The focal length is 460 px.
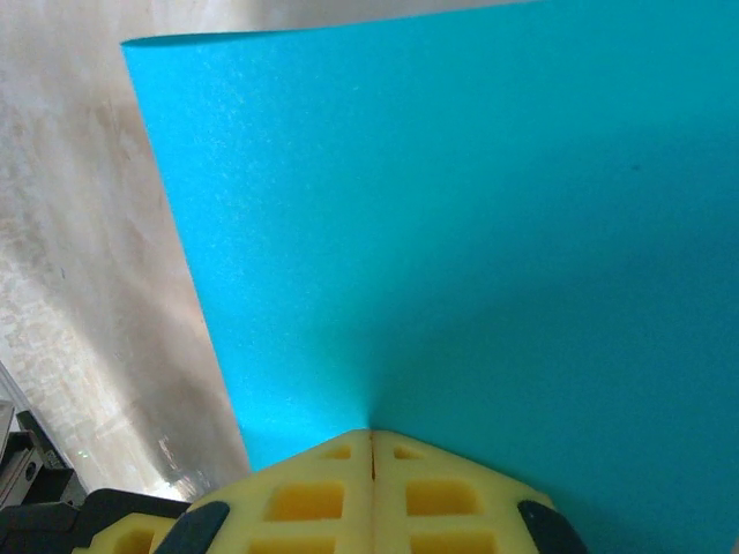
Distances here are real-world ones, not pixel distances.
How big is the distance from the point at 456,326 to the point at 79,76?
0.145 meters

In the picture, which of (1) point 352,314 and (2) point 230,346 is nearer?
(1) point 352,314

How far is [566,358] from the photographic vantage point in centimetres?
6.2

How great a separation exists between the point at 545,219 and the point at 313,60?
0.136 feet

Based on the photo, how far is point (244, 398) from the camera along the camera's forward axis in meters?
0.115

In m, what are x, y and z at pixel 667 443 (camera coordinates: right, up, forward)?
(0.039, -0.021, 0.058)

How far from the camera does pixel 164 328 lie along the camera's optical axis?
0.151 metres

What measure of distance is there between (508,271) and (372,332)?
1.13 inches

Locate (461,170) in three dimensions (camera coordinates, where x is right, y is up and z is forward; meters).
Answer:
(0.012, 0.015, 0.061)

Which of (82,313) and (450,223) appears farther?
(82,313)

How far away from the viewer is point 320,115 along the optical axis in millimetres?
71

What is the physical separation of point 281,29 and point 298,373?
6.7 cm

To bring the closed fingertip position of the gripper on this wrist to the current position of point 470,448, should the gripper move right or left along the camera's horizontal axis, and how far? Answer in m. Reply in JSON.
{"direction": "right", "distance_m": 0.017}

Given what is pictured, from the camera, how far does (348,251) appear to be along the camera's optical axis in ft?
0.257

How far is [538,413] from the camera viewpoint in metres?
0.067

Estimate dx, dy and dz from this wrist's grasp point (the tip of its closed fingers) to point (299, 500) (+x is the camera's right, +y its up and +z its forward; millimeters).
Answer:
(-12, 1, -22)

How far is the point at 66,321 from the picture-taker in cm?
23.8

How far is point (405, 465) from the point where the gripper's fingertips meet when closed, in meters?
0.021

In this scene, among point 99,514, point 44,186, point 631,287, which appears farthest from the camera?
point 44,186

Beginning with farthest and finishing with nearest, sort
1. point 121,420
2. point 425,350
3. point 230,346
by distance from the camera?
point 121,420 → point 230,346 → point 425,350

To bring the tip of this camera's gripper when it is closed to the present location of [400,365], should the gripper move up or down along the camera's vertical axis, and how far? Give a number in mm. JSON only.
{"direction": "up", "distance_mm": 21}

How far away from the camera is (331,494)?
7.1cm

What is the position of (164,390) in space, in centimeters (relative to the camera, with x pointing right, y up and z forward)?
(-7.7, -4.1, 16.8)

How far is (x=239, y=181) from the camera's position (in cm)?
8.9

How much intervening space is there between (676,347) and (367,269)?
4.5cm

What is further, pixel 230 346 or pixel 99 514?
pixel 99 514
